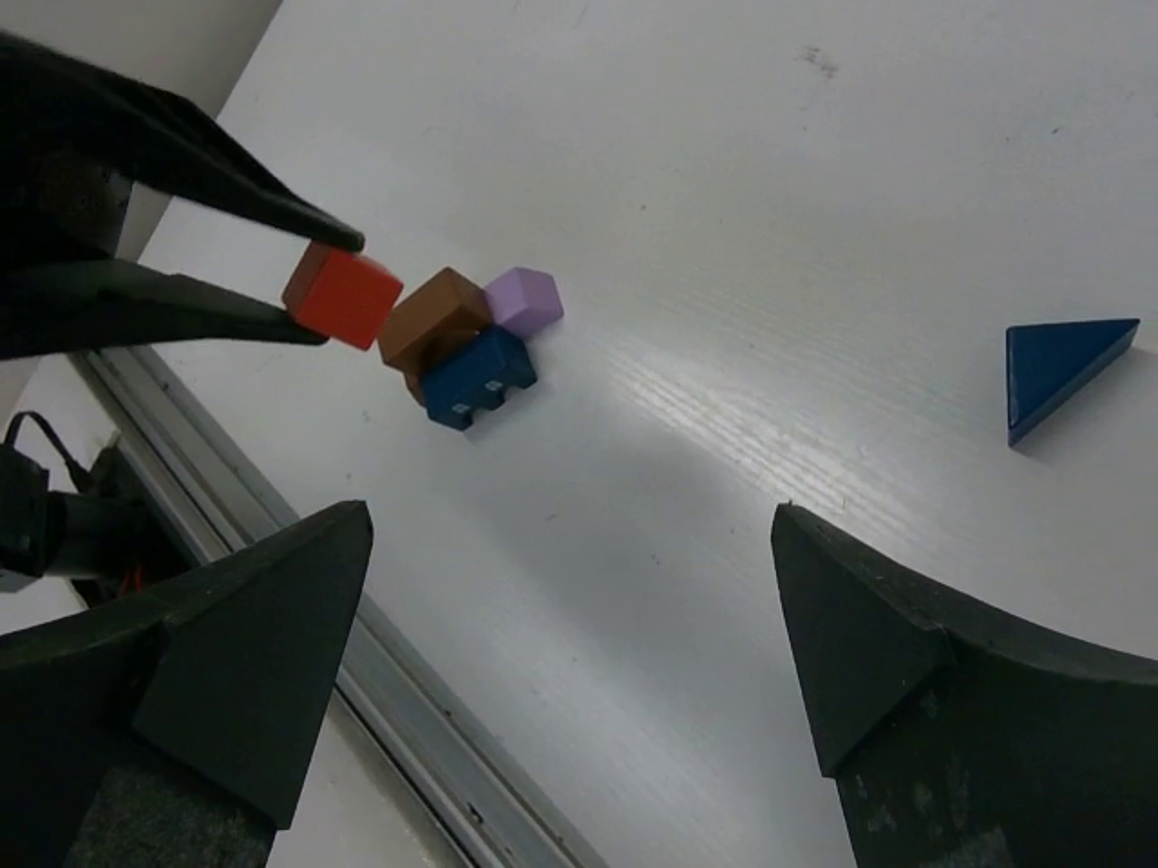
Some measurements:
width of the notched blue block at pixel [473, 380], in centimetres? 3.8
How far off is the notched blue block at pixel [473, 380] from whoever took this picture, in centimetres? 39.0
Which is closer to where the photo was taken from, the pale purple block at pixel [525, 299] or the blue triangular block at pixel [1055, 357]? blue triangular block
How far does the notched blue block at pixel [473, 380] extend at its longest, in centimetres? 6.6
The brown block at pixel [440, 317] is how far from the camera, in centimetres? 37.8
